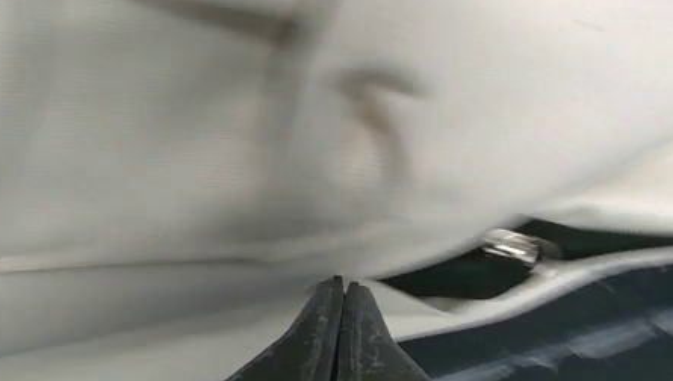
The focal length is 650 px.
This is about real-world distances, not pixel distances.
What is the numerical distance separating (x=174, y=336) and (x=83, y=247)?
4.7cm

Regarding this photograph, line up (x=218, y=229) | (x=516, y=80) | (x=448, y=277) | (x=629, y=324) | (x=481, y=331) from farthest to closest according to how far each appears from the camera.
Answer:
(x=629, y=324)
(x=481, y=331)
(x=448, y=277)
(x=218, y=229)
(x=516, y=80)

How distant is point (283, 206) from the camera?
21.2 centimetres

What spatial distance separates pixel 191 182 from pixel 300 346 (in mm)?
110

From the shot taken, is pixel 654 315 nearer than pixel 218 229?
No

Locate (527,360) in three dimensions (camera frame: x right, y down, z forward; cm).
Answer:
(9.5, 8.4, 31.5)

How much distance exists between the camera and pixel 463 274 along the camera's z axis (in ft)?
0.90

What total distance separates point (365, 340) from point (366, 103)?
106 mm

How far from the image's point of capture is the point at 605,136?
0.20m

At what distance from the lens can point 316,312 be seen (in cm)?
11.7

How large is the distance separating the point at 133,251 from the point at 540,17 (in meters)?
0.14

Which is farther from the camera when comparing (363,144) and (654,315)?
(654,315)

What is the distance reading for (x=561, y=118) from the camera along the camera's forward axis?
19.3 cm

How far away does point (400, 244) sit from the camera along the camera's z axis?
22.6 centimetres

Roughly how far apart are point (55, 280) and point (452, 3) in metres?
0.14

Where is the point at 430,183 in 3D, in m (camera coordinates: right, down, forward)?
(0.030, -0.002, 0.208)

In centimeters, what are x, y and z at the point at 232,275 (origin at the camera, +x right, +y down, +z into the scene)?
(-3.5, 2.9, 22.1)

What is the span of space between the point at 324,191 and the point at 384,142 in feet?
0.08

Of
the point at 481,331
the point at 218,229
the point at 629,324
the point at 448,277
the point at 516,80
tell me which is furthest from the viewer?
the point at 629,324

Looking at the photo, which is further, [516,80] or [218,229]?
[218,229]

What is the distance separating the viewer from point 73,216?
192 millimetres

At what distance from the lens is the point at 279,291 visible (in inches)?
9.04

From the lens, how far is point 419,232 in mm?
222
